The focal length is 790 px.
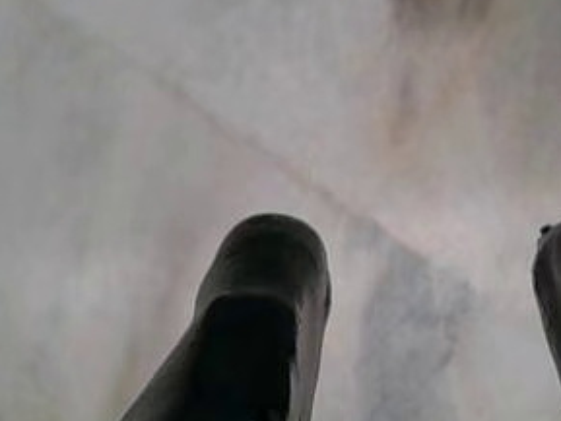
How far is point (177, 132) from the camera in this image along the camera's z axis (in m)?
0.692

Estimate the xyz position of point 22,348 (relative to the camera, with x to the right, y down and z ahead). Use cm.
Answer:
(-22.1, 11.8, 68.5)

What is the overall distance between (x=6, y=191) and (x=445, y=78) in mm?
401

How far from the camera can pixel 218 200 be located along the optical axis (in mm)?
675

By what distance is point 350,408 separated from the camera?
627 millimetres

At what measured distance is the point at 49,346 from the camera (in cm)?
68.1

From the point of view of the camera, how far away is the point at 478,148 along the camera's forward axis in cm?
64.4

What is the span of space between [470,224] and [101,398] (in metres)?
0.337

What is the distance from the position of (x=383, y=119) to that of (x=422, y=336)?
0.600ft

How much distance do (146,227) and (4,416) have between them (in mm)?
198

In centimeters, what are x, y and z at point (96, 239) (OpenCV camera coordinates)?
(-16.0, 2.5, 68.9)

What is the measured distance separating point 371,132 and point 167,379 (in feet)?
1.990

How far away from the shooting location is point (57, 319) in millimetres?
684

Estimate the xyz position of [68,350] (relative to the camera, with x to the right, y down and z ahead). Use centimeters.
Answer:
(-17.9, 11.8, 67.7)

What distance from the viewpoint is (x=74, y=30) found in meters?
0.733

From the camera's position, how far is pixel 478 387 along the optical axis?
613 millimetres

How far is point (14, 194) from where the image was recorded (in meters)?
0.713

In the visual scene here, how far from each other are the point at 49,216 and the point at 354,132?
279 millimetres
